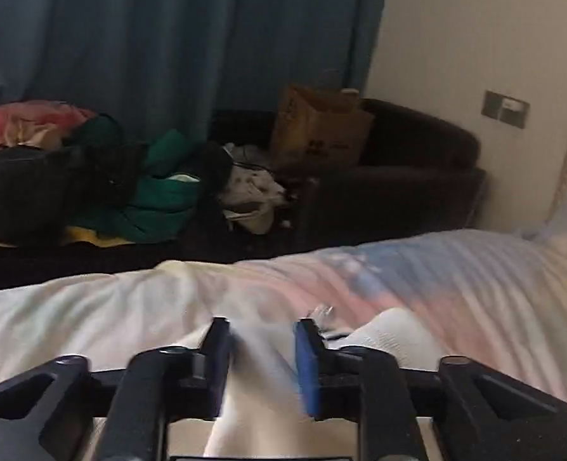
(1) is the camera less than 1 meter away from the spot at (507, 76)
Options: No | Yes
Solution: No
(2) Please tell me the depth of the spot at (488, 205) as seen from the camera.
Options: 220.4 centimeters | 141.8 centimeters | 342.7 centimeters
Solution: 141.8 centimeters
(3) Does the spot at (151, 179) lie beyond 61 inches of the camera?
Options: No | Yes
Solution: No
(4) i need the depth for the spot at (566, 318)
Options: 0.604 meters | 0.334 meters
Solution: 0.604 meters
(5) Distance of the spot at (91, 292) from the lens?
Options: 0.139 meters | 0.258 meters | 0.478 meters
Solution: 0.478 meters
